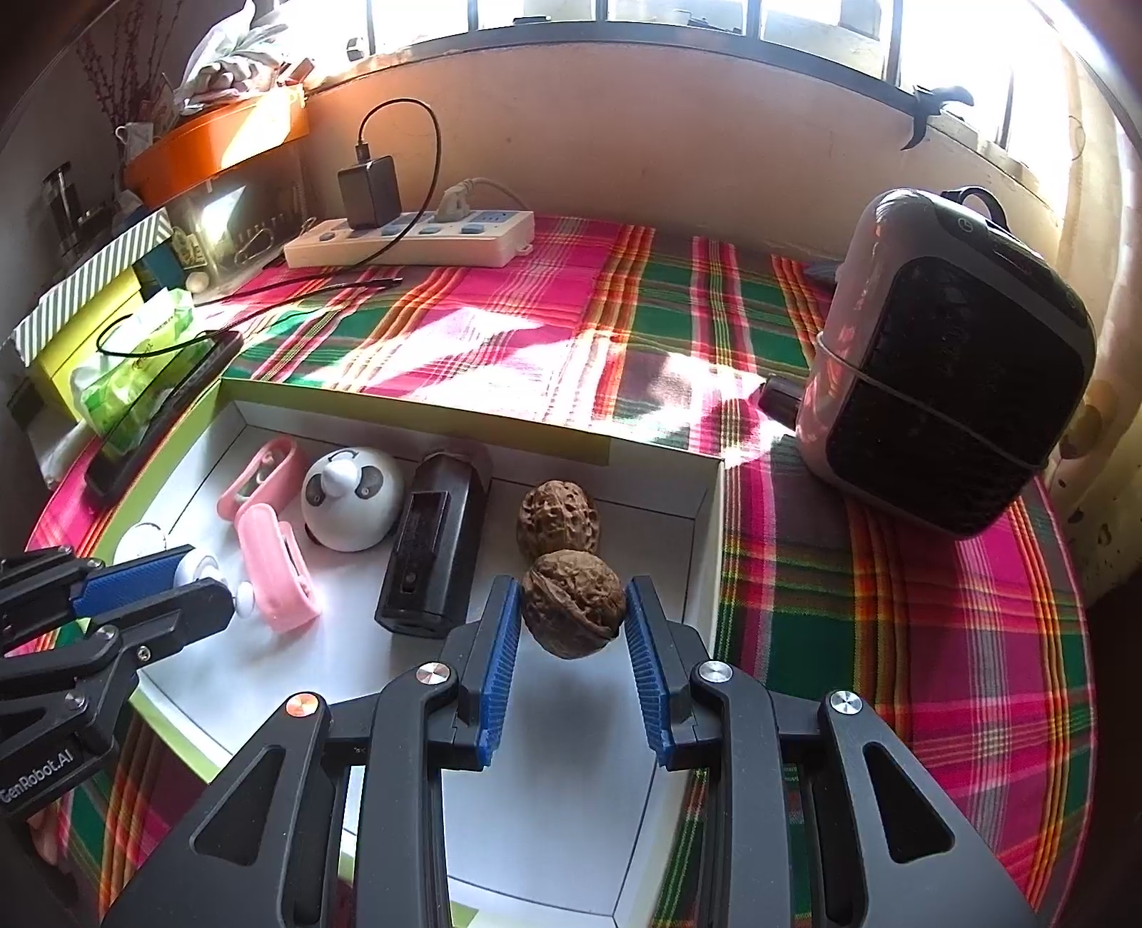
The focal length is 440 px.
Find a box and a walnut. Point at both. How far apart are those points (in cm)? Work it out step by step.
Box: at (561, 832), depth ≈ 9.5 cm
Walnut: at (572, 597), depth ≈ 10.9 cm
Difference in the image plane ≈ 7.0 cm
Depth difference = 10.9 - 9.5 = 1.4 cm
Straight-line distance = √(difference in the image plane² + depth difference²) = √(7.0² + 1.4²) = 7.1 cm
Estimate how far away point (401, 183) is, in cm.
40.6
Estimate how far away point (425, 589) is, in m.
0.123
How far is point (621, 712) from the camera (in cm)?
11.9
